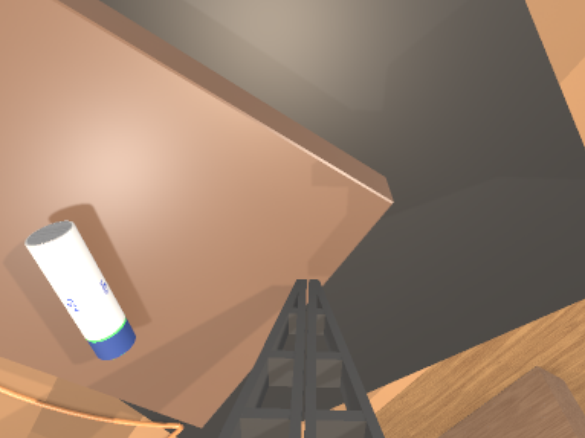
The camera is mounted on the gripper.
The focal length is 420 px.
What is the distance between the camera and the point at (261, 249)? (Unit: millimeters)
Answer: 182mm.
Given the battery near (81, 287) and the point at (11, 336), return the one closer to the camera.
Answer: The battery near (81, 287).
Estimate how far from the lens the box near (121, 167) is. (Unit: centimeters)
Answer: 16.4cm.
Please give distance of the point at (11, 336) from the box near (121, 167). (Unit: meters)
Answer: 0.120m.
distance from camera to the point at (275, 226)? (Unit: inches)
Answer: 6.9in.
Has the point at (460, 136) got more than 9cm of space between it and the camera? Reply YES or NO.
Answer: YES.
